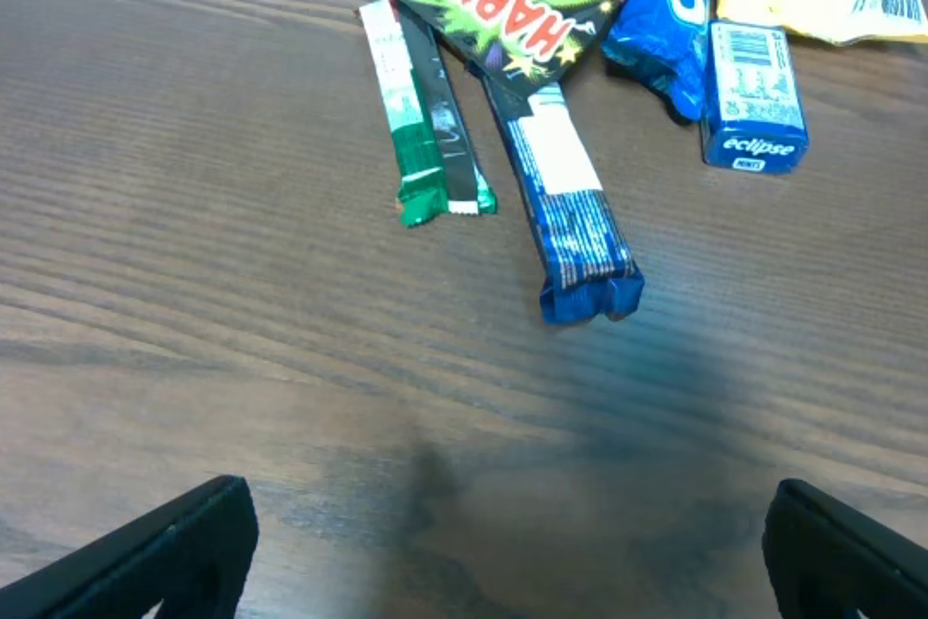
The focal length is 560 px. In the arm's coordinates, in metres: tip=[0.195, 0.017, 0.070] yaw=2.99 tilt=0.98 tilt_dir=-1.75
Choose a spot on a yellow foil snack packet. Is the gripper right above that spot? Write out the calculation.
Yellow foil snack packet: pixel (858, 26)
Where the gripper would land: (486, 559)
Gap right in the picture ≈ 0.178 m
Gap up in the picture ≈ 0.244 m
Picture right, in the arm's axes = (cos(yaw), sin(yaw)) = (cos(2.99), sin(2.99)) = (-0.989, 0.151)
Picture up, in the arm's axes = (-sin(yaw), cos(yaw)) = (-0.151, -0.989)
Move = gap right · picture right + gap up · picture up = 0.178 · (-0.989, 0.151) + 0.244 · (-0.151, -0.989) = (-0.213, -0.214) m
Target = tip + move = (0.195, 0.017) + (-0.213, -0.214) = (-0.018, -0.197) m
Length of the move = √((-0.213)² + (-0.214)²) = 0.302 m
Lined up (within 0.02 m)? 0.302 ≥ 0.02, so no
